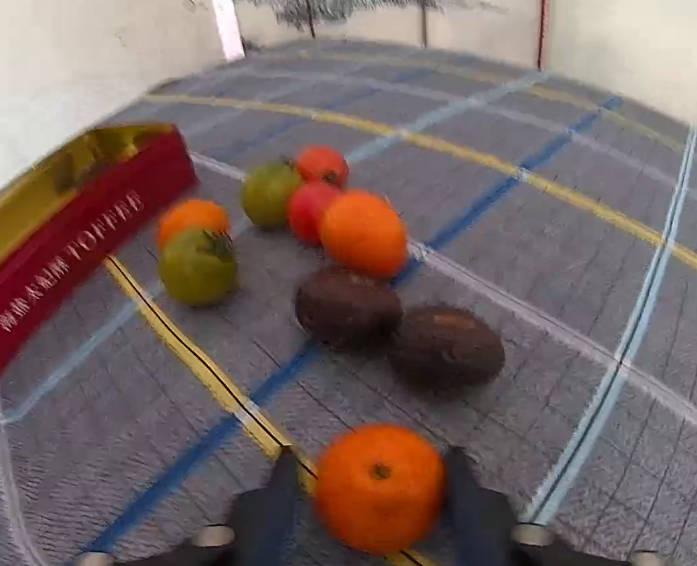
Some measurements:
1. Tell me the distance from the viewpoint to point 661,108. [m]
0.586 m
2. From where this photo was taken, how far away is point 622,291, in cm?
16.8 cm
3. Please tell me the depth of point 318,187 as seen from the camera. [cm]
20.4 cm
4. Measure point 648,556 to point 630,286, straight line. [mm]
150 mm
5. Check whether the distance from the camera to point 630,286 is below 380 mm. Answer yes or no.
yes
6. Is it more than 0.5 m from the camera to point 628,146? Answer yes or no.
no
